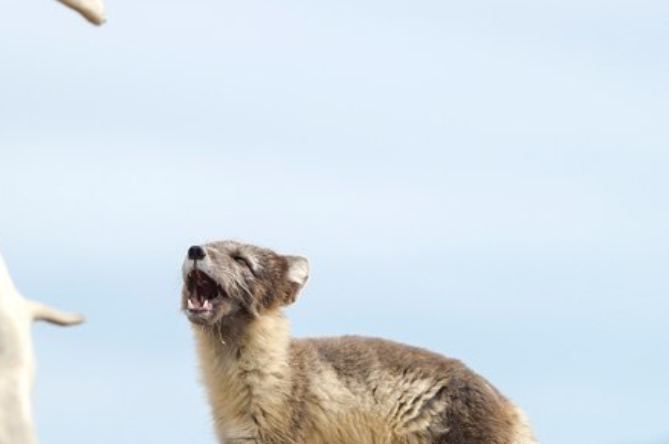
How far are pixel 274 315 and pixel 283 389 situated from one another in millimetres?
503

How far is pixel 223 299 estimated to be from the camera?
411 inches

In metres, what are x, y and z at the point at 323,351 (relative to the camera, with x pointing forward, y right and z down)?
(10.96, -0.07, 0.83)

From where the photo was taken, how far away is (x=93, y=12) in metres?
8.63

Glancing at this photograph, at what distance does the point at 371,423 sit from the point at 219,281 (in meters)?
1.27

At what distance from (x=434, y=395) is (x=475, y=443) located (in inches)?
17.7

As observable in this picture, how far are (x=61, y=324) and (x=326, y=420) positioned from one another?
2849 millimetres

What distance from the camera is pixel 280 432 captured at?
10.5 m

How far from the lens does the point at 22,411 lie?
302 inches

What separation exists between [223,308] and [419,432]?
4.58ft

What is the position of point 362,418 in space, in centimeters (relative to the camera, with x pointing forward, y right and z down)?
(1045, 17, 120)

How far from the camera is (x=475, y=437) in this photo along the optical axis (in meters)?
10.2

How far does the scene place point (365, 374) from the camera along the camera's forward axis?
34.9ft

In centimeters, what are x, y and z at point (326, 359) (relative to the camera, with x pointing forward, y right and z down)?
(1086, -5, 87)

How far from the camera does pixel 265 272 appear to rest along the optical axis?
10.6 m

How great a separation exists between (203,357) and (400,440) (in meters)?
1.39

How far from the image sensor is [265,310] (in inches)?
421

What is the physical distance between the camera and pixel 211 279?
10.5m
